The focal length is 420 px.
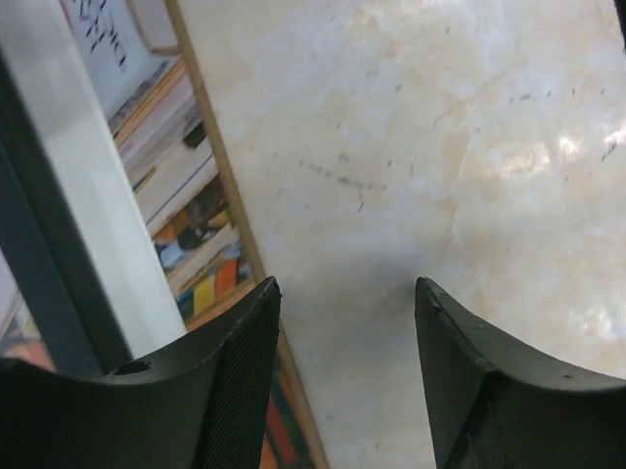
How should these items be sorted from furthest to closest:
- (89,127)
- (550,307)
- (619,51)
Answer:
(89,127) → (550,307) → (619,51)

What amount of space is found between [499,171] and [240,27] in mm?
101

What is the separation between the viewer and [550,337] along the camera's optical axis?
143 millimetres

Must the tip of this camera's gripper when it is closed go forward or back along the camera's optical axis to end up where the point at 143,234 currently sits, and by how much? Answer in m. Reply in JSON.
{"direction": "forward", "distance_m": 0.024}

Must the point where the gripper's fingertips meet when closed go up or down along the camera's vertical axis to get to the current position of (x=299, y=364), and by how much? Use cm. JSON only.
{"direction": "down", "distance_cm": 3.3}

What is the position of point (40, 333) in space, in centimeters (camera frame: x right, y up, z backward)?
(-10.9, -4.0, -17.7)

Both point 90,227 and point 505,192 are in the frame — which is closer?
point 505,192

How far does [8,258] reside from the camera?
169 millimetres

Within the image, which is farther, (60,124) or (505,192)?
(60,124)

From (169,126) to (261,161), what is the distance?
37mm

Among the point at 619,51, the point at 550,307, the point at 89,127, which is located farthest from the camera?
the point at 89,127

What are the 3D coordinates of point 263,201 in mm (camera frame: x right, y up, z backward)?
(-18, 12, -159)

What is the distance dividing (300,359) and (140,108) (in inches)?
4.44

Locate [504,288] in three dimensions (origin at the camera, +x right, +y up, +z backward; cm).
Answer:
(6.7, -1.9, -14.3)

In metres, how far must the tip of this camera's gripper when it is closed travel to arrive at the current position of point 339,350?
0.030

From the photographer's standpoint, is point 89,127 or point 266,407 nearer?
point 266,407

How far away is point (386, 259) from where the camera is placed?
0.152 metres

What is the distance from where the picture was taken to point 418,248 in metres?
0.148

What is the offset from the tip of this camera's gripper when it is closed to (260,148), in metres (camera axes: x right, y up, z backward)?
(-0.031, 0.051, -0.006)

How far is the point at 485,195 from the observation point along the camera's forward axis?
0.455ft

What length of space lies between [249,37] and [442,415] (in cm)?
13.3

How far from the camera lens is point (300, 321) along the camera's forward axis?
16.5 cm

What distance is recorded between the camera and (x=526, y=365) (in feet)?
0.237

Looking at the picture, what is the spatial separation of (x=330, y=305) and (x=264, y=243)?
0.112 ft

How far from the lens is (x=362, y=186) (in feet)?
0.488

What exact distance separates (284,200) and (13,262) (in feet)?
0.350

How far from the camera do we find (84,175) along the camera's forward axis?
17.3cm
